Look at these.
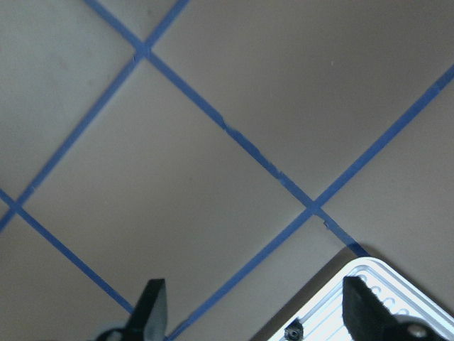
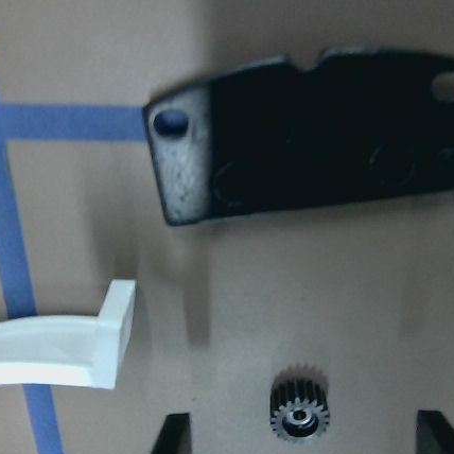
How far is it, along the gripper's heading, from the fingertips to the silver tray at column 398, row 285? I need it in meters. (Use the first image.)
0.179
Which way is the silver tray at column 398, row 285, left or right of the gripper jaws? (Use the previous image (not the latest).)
right
